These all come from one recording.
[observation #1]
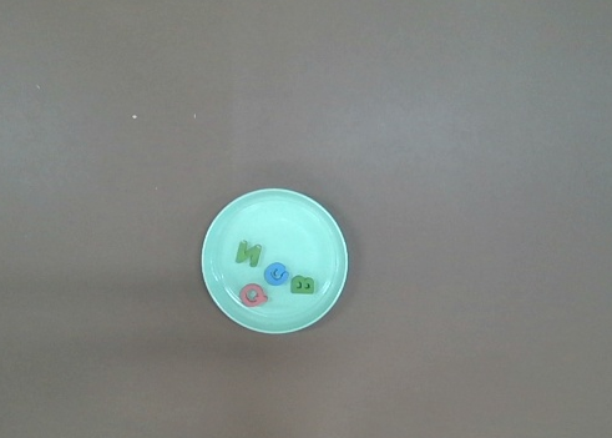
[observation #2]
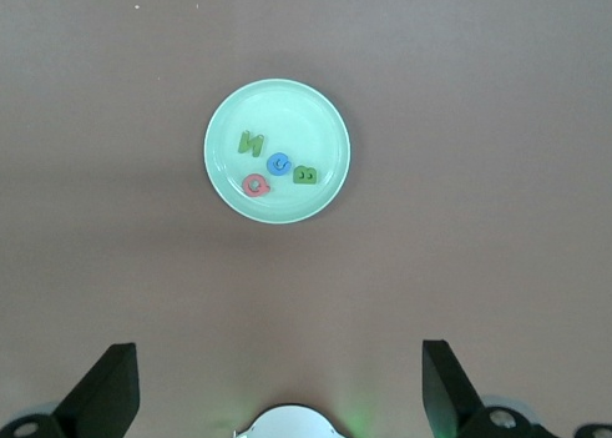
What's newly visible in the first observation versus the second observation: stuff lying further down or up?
up

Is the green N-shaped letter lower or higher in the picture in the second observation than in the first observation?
higher

